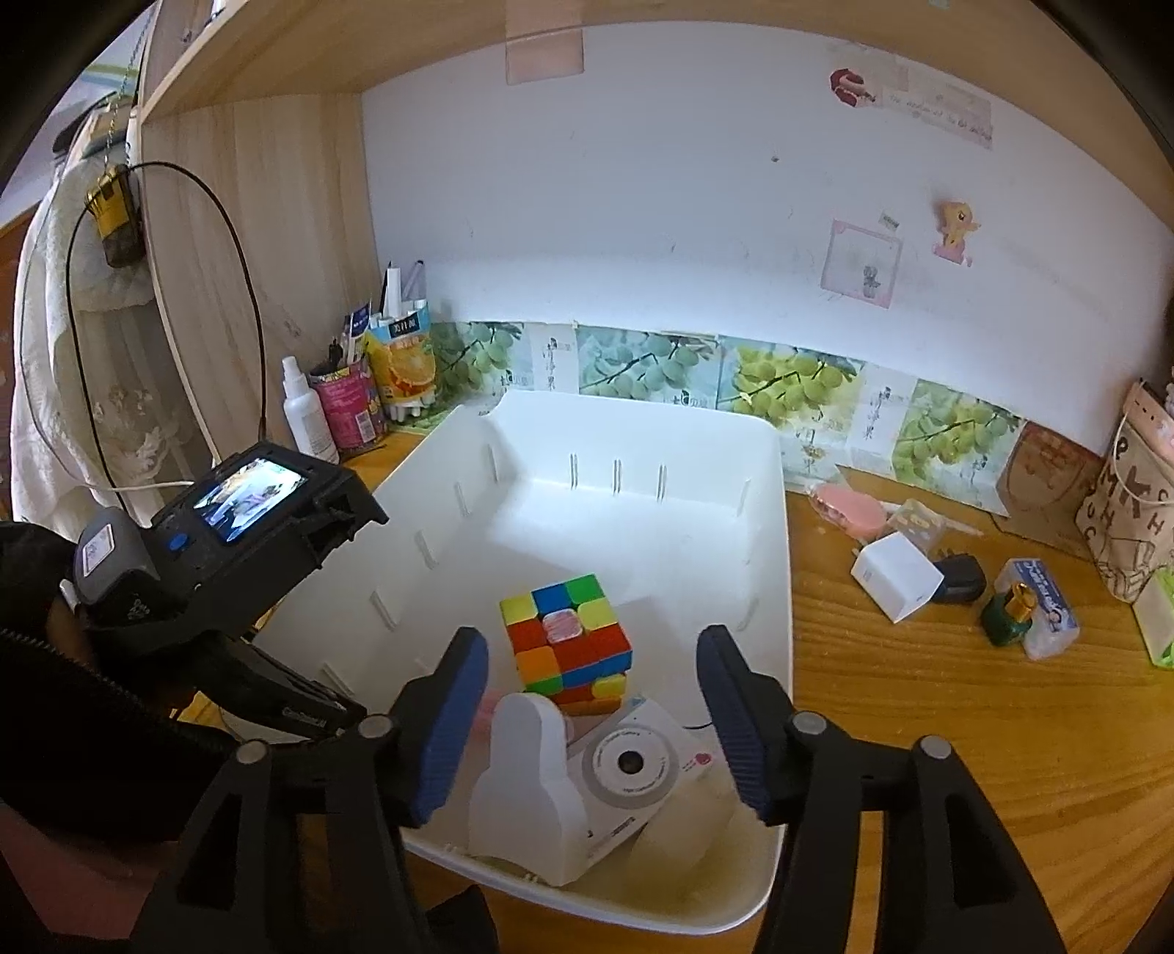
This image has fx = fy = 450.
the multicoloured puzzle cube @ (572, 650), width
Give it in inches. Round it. Looks like 2in.
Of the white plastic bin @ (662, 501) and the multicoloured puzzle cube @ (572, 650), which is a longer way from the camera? I'd go with the white plastic bin.
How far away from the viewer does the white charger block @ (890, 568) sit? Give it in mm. That's 272mm.
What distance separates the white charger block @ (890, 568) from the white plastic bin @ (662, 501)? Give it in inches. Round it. That's roughly 8in.
